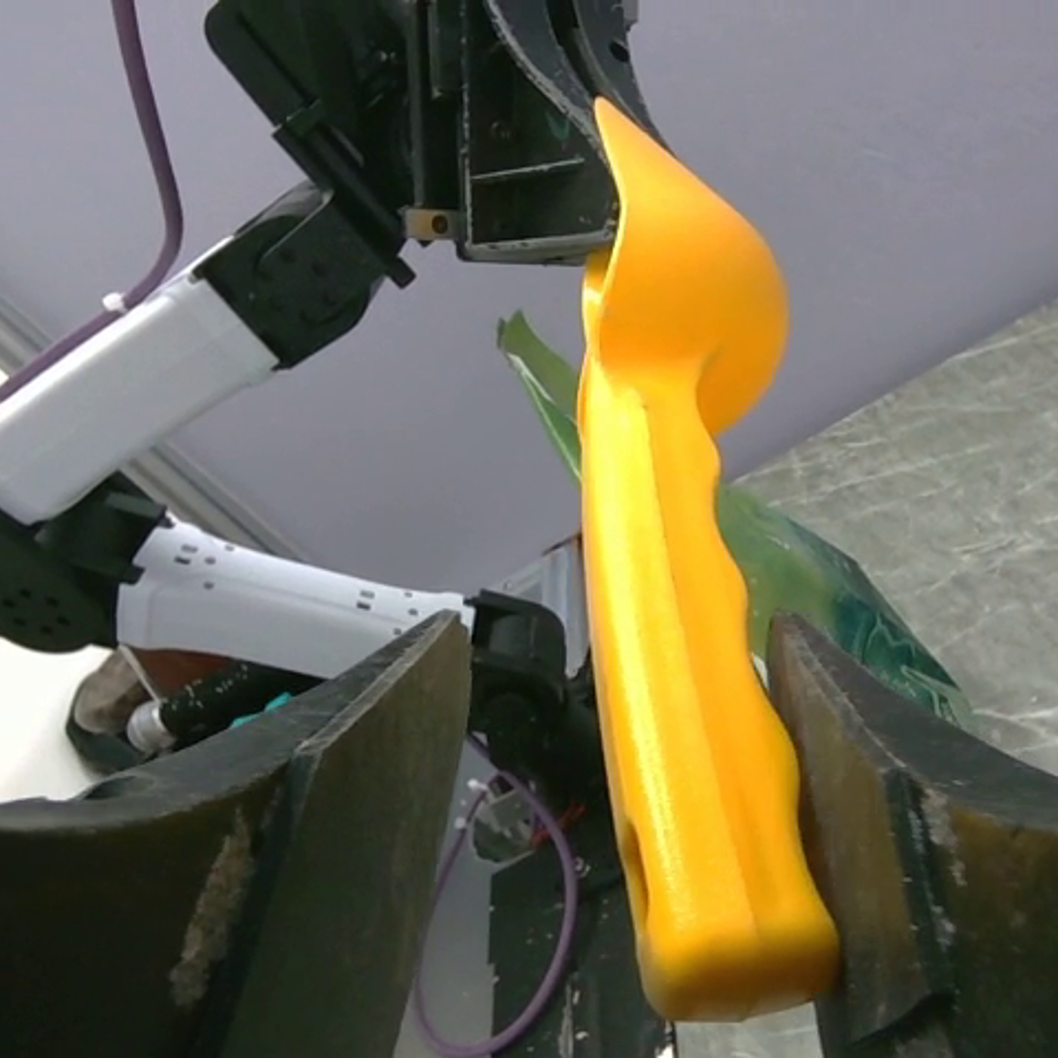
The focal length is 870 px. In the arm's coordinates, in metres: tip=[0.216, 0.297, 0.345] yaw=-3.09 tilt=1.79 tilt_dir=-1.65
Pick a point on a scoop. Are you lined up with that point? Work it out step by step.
Scoop: at (686, 296)
Spot straight below the gripper: below the picture
Offset right in the picture ~ 0.032 m
Offset up in the picture ~ 0.053 m
Picture right, in the arm's axes = (cos(yaw), sin(yaw)) = (cos(-3.09), sin(-3.09)) = (-0.999, -0.052)
Picture up, in the arm's axes = (-sin(yaw), cos(yaw)) = (0.052, -0.999)
Move = offset right * picture right + offset up * picture up = 0.032 * (-0.999, -0.052) + 0.053 * (0.052, -0.999) = (-0.029, -0.055) m
New position = tip + move = (0.216, 0.297) + (-0.029, -0.055) = (0.187, 0.242) m
Length of the move = sqrt((-0.029)**2 + (-0.055)**2) = 0.062 m
Lined up (within 0.02 m)? 0.062 >= 0.02, so no
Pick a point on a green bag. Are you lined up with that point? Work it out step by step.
Green bag: at (794, 571)
Spot straight below the gripper: below the picture
Offset right in the picture ~ -0.013 m
Offset up in the picture ~ 0.194 m
Picture right, in the arm's axes = (cos(yaw), sin(yaw)) = (cos(-3.09), sin(-3.09)) = (-0.999, -0.052)
Picture up, in the arm's axes = (-sin(yaw), cos(yaw)) = (0.052, -0.999)
Move = offset right * picture right + offset up * picture up = -0.013 * (-0.999, -0.052) + 0.194 * (0.052, -0.999) = (0.023, -0.193) m
New position = tip + move = (0.216, 0.297) + (0.023, -0.193) = (0.239, 0.104) m
Length of the move = sqrt(0.023**2 + (-0.193)**2) = 0.194 m
Lined up (within 0.02 m)? 0.194 >= 0.02, so no
